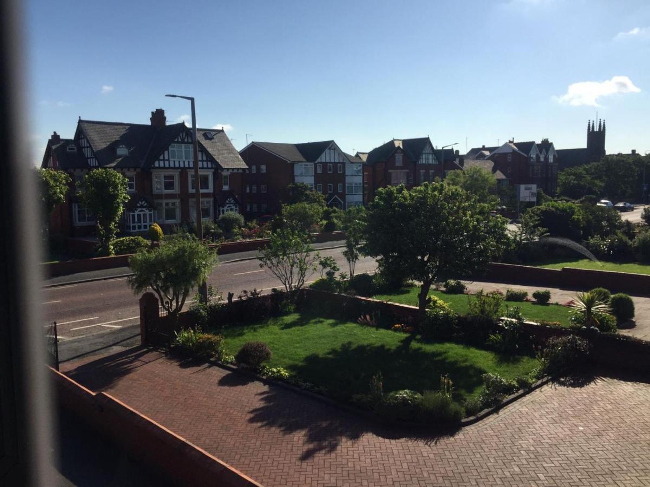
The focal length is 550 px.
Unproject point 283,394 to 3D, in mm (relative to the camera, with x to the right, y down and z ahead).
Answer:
(-1021, 3667, 13492)

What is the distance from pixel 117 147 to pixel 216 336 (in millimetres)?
33697

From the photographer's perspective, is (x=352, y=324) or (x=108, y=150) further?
(x=108, y=150)

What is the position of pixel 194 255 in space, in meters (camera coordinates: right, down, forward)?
(-4.12, 0.39, 17.56)

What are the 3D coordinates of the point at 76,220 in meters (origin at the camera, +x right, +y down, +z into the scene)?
(-19.40, -1.80, 43.34)

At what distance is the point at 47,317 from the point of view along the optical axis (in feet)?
70.3

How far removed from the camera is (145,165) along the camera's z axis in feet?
154

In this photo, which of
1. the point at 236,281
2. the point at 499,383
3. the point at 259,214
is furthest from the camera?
the point at 259,214

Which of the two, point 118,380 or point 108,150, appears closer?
point 118,380

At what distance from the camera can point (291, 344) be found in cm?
1720

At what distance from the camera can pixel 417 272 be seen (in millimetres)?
17859

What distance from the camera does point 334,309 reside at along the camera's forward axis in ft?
70.5

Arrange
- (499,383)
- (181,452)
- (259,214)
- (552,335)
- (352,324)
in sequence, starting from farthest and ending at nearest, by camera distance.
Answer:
1. (259,214)
2. (352,324)
3. (552,335)
4. (499,383)
5. (181,452)

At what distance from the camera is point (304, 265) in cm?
2186

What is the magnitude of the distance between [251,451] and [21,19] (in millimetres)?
8494

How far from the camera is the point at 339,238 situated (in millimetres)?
48469

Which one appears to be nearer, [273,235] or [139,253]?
[139,253]

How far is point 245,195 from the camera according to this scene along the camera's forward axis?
225ft

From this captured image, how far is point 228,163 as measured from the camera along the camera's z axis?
53.1m

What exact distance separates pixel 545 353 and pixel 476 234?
4.44m

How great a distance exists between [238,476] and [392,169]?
225 feet

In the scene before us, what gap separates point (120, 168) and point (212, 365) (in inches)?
1320

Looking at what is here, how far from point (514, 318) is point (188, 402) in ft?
33.0
